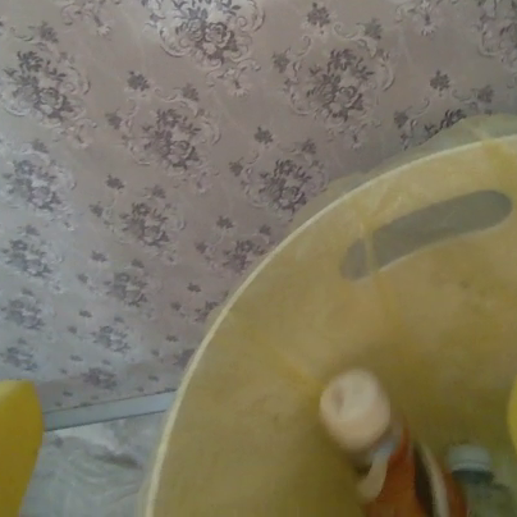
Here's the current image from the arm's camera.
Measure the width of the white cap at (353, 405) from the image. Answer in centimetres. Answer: 3.4
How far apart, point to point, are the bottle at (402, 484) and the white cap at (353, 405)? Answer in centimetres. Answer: 5.5
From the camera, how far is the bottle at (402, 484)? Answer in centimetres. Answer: 25.9
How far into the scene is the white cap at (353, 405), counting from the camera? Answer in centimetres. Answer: 24.7
